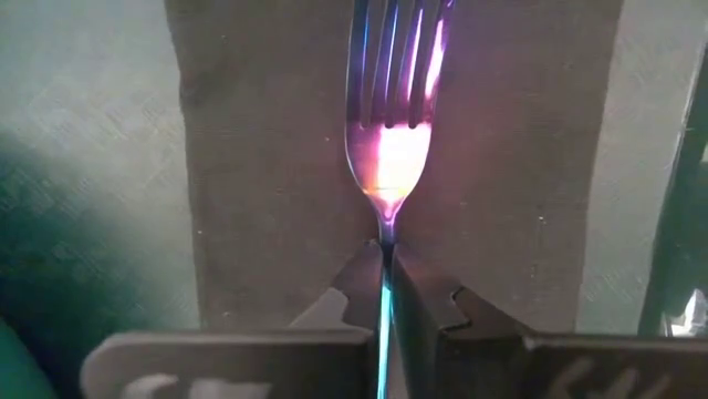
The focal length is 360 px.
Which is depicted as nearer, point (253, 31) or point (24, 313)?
point (253, 31)

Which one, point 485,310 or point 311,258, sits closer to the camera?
point 485,310

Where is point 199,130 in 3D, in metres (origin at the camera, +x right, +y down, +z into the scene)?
(-0.044, -0.020, 0.103)

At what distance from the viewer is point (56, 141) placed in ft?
0.354

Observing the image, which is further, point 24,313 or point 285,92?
point 24,313

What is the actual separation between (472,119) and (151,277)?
4.34 inches

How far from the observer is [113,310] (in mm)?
118

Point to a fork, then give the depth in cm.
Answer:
[389,100], 9.7 cm

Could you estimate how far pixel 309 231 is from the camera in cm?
10.5

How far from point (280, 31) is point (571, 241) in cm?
10.2

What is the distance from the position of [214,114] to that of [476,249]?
0.278ft

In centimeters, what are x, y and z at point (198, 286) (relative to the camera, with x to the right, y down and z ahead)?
(-5.0, 2.8, 11.4)

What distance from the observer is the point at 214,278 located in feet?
0.370

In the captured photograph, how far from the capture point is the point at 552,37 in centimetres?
9.5

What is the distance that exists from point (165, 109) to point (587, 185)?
12.4 centimetres

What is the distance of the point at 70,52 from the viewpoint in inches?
4.02

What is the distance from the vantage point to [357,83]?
0.097 meters

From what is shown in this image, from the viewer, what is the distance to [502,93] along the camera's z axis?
0.324 feet
